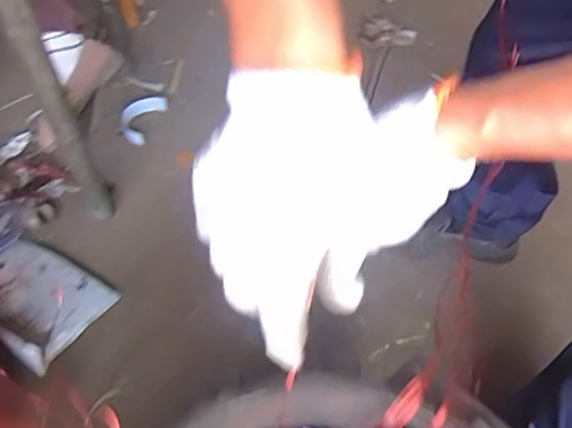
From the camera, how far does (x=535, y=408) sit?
27.75 inches

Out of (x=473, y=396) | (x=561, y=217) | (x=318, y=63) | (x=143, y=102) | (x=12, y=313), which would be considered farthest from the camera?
(x=143, y=102)

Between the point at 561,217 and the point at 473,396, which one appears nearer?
the point at 473,396

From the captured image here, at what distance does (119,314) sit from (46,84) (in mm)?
416

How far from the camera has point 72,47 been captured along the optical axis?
1.00m

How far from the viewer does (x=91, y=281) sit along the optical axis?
3.229 ft

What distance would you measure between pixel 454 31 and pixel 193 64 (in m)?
0.80

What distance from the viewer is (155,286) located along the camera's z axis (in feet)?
3.31

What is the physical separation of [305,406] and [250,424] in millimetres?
52

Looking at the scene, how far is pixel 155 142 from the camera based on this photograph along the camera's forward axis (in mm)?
1220

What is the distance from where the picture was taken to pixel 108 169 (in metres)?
1.23

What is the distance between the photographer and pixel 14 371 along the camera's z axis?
0.84 metres

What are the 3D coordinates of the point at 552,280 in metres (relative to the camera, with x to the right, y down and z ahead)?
(0.486, 0.121, 0.972)

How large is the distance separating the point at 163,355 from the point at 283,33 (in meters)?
0.74

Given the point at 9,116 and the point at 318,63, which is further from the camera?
the point at 9,116

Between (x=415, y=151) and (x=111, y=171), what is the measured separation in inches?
40.45

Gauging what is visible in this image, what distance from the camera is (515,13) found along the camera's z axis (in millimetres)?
590

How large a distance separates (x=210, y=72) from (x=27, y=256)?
63.2cm

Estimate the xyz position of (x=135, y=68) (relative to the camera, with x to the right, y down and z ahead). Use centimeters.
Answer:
(-38.4, -37.1, 136.0)

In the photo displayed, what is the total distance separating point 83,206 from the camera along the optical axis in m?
1.11

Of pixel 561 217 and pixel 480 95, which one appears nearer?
pixel 480 95

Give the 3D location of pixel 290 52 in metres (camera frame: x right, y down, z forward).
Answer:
(0.002, -0.079, 0.263)

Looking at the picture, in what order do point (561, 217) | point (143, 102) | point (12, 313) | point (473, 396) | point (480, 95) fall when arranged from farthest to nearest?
point (143, 102), point (561, 217), point (12, 313), point (473, 396), point (480, 95)
